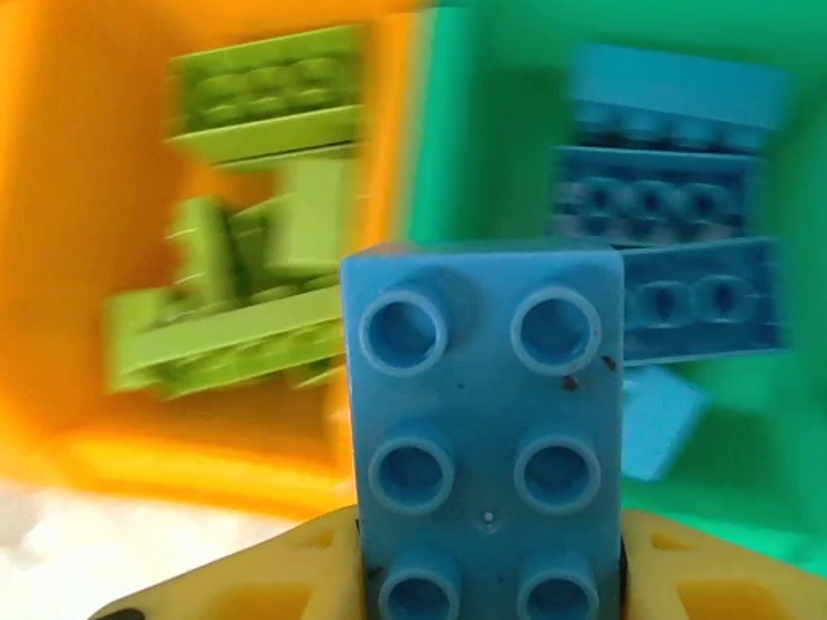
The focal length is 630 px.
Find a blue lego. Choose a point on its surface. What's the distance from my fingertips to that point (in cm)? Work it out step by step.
Where the fingertips would meet: pixel (496, 543), depth: about 9.3 cm
Blue lego: pixel (622, 196), depth: about 19.2 cm
Forward = object depth - fingertip depth = 19.2 - 9.3 = 9.9 cm
Right of the fingertips: about 3.9 cm
Down from the fingertips: about -6.9 cm
Total distance = sqrt(forward^2 + right^2 + down^2) = sqrt(9.9^2 + 3.9^2 + (-6.9)^2) = 12.7 cm
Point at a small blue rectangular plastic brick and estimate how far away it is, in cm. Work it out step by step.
Location: (486, 348)
Opposite edges: (356, 462), (620, 462)
Span in the image = 620 - 356 = 264 px
Real span: about 3.1 cm
Depth = focal length * real span / span in the image = 630 * 3.1 / 264 = 7.4 cm
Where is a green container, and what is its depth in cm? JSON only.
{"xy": [805, 466], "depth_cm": 16.4}
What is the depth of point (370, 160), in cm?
15.7
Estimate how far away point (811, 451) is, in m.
0.16
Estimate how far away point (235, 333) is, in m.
0.17
